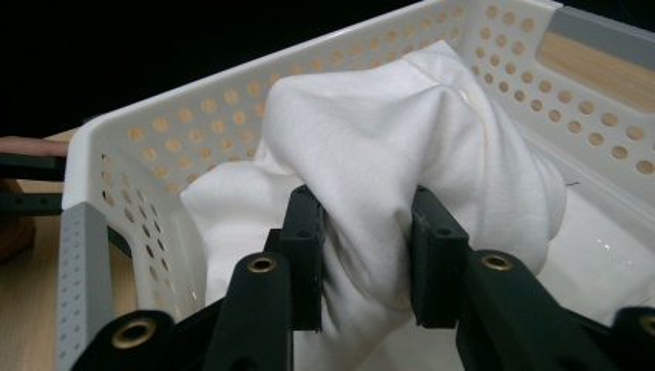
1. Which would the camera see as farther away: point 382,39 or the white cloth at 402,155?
Point 382,39
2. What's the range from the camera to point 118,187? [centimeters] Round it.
18 centimetres
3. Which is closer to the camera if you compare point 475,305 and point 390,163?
Point 475,305
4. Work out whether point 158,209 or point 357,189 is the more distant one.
Point 158,209
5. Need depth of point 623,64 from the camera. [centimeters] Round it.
19 centimetres
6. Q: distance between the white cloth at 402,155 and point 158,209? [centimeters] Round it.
19 centimetres
